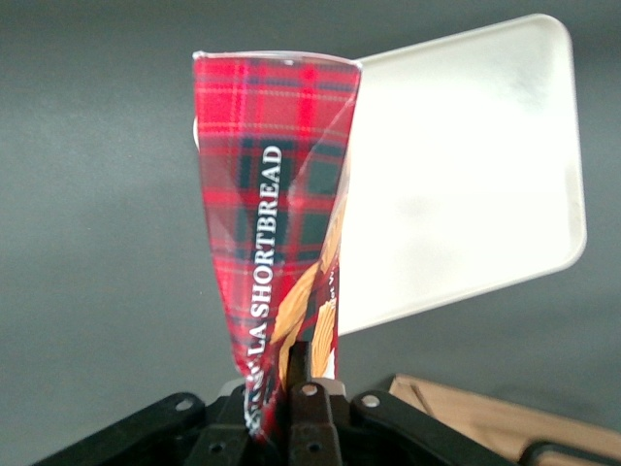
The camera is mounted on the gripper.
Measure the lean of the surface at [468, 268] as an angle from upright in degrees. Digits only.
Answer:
89
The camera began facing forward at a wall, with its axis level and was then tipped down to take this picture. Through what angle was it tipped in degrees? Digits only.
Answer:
77
